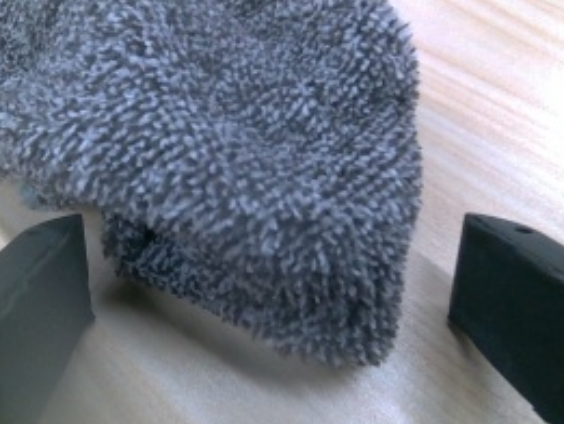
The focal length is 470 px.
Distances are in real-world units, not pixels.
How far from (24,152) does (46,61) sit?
0.070 feet

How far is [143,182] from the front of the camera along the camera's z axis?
0.07m

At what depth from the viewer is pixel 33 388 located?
66 mm

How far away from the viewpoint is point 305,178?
78mm

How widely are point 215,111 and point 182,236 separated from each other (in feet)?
0.07

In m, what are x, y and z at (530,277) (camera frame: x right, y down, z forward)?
(0.037, 0.010, 0.076)

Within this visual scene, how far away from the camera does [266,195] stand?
73mm

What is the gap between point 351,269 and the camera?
76 millimetres

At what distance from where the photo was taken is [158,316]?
0.10 metres

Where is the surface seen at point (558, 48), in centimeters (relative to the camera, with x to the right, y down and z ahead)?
(8.2, -4.9, 15.1)

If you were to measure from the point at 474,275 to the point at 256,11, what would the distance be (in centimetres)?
7.5

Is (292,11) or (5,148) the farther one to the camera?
(292,11)

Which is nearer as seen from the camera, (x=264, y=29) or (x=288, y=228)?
(x=288, y=228)

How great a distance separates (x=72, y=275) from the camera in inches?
3.14

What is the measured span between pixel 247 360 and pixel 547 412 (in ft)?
0.17

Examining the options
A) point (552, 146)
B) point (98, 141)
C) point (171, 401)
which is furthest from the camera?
point (552, 146)

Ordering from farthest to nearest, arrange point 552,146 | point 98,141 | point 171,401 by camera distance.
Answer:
1. point 552,146
2. point 171,401
3. point 98,141

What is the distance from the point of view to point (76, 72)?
0.08m

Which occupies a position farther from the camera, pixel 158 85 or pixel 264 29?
pixel 264 29

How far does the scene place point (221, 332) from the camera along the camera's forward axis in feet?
0.33

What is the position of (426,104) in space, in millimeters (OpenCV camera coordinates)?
(40, -30, 136)

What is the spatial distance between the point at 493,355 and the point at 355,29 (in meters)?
0.07
